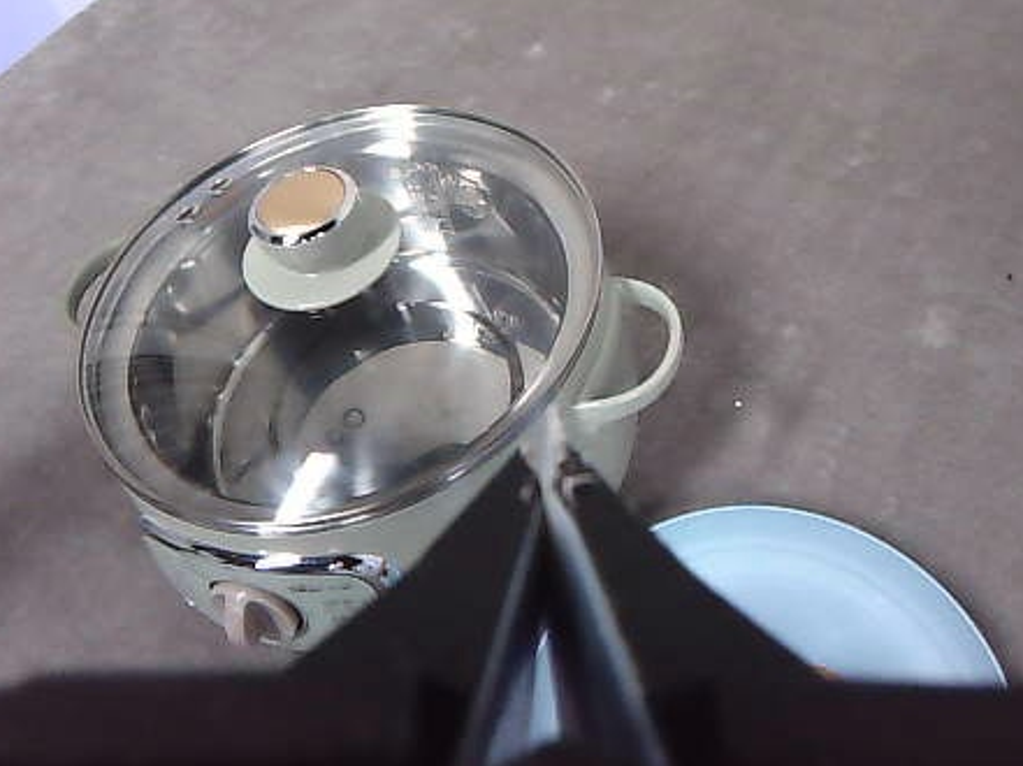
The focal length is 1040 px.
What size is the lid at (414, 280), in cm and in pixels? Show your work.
Actual size ≈ 23.6 cm
Endpoints: (103, 444), (583, 191)
Apparent size = √((583 - 103)² + (444 - 191)²) = 543 px
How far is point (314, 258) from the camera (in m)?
0.43
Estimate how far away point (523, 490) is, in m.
0.11
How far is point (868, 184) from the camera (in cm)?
63.8
